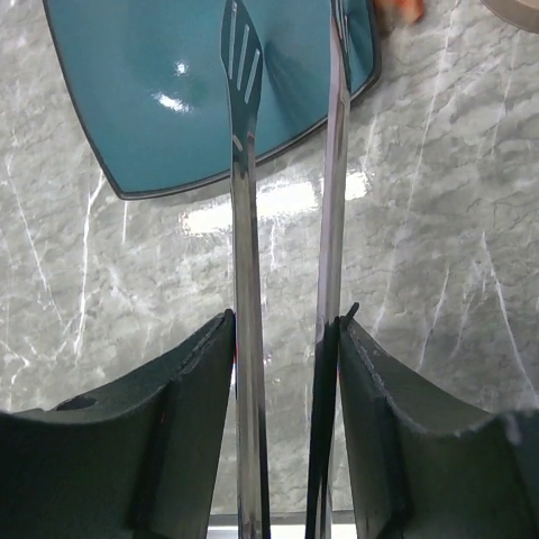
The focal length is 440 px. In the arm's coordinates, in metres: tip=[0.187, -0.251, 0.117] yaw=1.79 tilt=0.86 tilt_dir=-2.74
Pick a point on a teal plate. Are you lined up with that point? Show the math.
Teal plate: at (142, 67)
Spot straight below the gripper: (334, 295)
Offset right in the picture ≈ -0.116 m
Offset up in the picture ≈ 0.134 m
Picture right, in the arm's axes = (cos(yaw), sin(yaw)) = (cos(1.79), sin(1.79)) = (-0.217, 0.976)
Picture up, in the arm's axes = (-sin(yaw), cos(yaw)) = (-0.976, -0.217)
Move = offset right × picture right + offset up × picture up = -0.116 × (-0.217, 0.976) + 0.134 × (-0.976, -0.217) = (-0.106, -0.142) m
Goal = tip + move = (0.187, -0.251) + (-0.106, -0.142) = (0.081, -0.393) m
Length of the move = √((-0.106)² + (-0.142)²) = 0.177 m
Lined up (within 0.02 m)? 0.177 ≥ 0.02, so no
